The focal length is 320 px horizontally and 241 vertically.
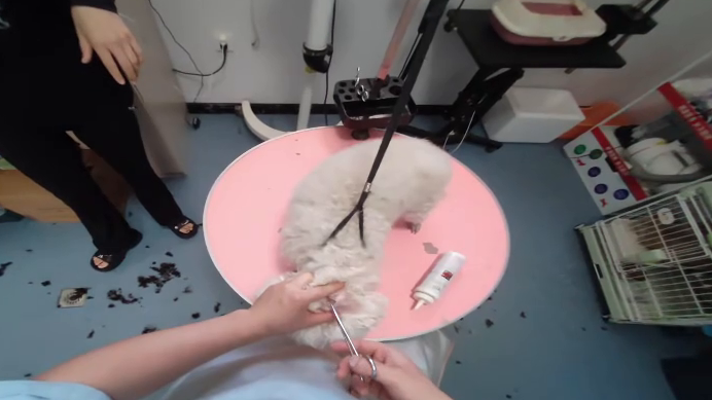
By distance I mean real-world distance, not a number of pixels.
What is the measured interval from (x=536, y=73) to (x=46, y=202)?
266.3cm

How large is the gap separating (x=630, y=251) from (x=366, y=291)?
1.829 meters

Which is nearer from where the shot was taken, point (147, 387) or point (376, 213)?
point (147, 387)

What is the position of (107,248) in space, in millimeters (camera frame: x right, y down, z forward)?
(-1123, 282, 1289)

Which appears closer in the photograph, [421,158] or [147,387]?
[147,387]

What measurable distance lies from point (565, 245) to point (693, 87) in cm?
110.8

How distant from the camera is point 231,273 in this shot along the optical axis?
0.629m

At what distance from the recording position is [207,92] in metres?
1.740

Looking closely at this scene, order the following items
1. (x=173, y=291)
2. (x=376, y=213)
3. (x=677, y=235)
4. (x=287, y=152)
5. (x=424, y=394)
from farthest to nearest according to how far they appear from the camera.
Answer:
(x=677, y=235), (x=173, y=291), (x=287, y=152), (x=376, y=213), (x=424, y=394)

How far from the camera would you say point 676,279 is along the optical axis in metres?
1.978

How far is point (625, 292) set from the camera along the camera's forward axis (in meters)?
1.727

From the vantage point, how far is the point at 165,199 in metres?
1.316

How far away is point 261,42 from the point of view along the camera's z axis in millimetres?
1597

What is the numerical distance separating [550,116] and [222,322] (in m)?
2.355

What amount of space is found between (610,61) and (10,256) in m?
2.885

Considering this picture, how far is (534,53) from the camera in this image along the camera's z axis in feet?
5.074

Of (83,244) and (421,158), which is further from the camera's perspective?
(83,244)

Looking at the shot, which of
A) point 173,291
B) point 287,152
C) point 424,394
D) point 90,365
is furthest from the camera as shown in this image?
point 173,291

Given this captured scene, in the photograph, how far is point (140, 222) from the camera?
1496 millimetres

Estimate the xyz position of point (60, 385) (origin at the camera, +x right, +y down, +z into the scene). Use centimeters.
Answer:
(-24.6, 20.3, 20.9)

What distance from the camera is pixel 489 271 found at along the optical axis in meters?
0.775

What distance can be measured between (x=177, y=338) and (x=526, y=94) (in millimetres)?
2320

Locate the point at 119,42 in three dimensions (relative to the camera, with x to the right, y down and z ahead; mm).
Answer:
(-400, -350, 549)
